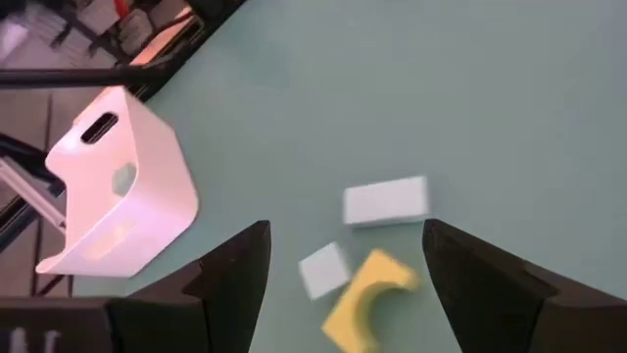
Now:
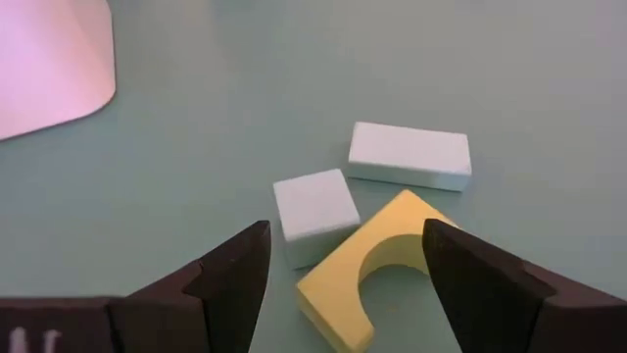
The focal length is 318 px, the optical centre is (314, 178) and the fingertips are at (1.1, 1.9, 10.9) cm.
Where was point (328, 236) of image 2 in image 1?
[334, 292]
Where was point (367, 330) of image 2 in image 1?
[365, 347]
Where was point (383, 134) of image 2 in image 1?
[365, 195]
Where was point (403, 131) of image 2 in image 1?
[378, 187]
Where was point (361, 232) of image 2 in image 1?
[352, 285]
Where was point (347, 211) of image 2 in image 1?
[342, 274]
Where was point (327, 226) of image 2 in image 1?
[333, 288]
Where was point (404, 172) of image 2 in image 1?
[384, 220]
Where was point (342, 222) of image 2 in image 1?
[340, 283]
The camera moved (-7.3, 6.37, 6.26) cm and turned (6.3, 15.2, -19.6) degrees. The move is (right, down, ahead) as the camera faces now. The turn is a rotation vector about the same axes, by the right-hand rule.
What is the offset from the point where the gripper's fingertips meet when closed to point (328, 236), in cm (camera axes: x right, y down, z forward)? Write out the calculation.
Match in image 1: (334, 292)
Lens distortion: small
Without the rotation = (334, 292) rotated by (-6.3, -15.2, 19.6) degrees = (199, 323)
Parallax in x = 199 - 328 = -129 px
Pixels from centre = 199 - 314 = -115 px
Depth = (focal length * move right - pixels from centre * move ahead) / parallax = (318 * (-7.3) - (-115) * 6.26) / (-129) = (-2321.4 - (-719.9)) / (-129) = -1601.5 / (-129) = 12.4 cm
Right of the camera = (x - centre x) * depth / focal length = (328 - 314) * 12.4 / 318 = 0.5 cm
Down from the camera = (y - centre y) * depth / focal length = (236 - 178) * 12.4 / 318 = 2.3 cm
Offset = (right, down, depth) - fingertips = (0.5, 2.3, 12.4) - (1.1, 1.9, 10.9) = (-0.6, 0.4, 1.5) cm
Would the fingertips close on that exact spot? maybe
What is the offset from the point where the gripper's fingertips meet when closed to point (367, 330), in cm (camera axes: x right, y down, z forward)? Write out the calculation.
Match in image 1: (365, 347)
Lens distortion: small
Without the rotation = (365, 347) rotated by (-6.3, -15.2, 19.6) degrees = (211, 391)
Parallax in x = 211 - 367 = -156 px
Pixels from centre = 211 - 314 = -103 px
Depth = (focal length * move right - pixels from centre * move ahead) / parallax = (318 * (-7.3) - (-103) * 6.26) / (-156) = (-2321.4 - (-644.78)) / (-156) = -1676.62 / (-156) = 10.7 cm
Right of the camera = (x - centre x) * depth / focal length = (367 - 314) * 10.7 / 318 = 1.8 cm
Down from the camera = (y - centre y) * depth / focal length = (330 - 178) * 10.7 / 318 = 5.1 cm
Offset = (right, down, depth) - fingertips = (1.8, 5.1, 10.7) - (1.1, 1.9, 10.9) = (0.7, 3.2, -0.2) cm
Would the fingertips close on that exact spot? no
